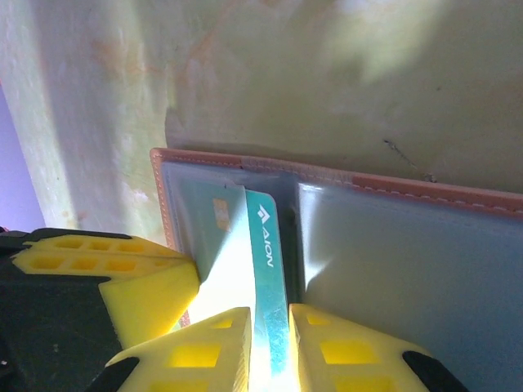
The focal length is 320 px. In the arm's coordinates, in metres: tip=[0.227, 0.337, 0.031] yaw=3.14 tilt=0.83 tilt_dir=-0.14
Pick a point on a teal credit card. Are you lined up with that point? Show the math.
Teal credit card: at (266, 238)
Where the gripper would land if it went straight down: (283, 311)
Offset right in the image ≈ -0.007 m
Offset up in the image ≈ 0.022 m
Image right, in the arm's axes = (cos(yaw), sin(yaw)) = (cos(3.14), sin(3.14)) = (-1.000, 0.002)
Image up, in the arm's axes = (-sin(yaw), cos(yaw)) = (-0.002, -1.000)
Move = offset right × image right + offset up × image up = -0.007 × (-1.000, 0.002) + 0.022 × (-0.002, -1.000) = (0.007, -0.022) m
Target = tip + move = (0.227, 0.337) + (0.007, -0.022) = (0.234, 0.315) m
Length of the move = √(0.007² + (-0.022)²) = 0.023 m
Lined up (within 0.02 m)? 0.023 ≥ 0.02, so no
